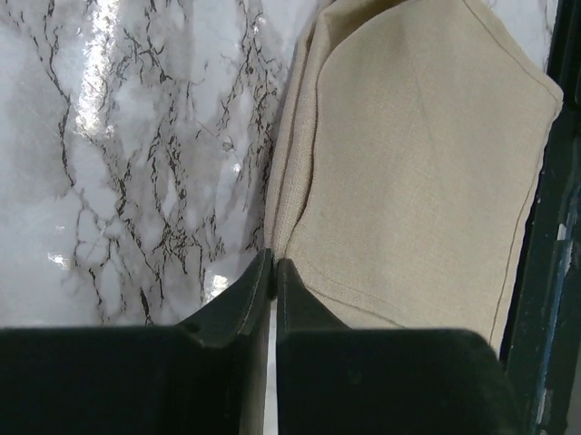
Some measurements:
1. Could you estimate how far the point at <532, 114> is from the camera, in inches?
11.8 inches
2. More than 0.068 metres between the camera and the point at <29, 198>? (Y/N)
Y
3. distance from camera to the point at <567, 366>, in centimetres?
37.1 centimetres
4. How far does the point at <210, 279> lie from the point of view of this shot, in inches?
7.1 inches
